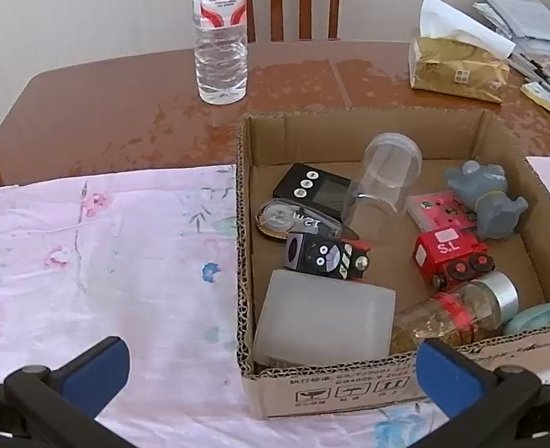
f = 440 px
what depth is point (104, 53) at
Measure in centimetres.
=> ~123.7 cm
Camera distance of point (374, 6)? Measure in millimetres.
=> ~1219 mm
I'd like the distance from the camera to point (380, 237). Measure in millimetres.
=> ~352 mm
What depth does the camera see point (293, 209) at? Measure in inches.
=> ~14.5 in
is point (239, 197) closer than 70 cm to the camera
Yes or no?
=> yes
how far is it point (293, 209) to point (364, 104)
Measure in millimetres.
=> ~230 mm
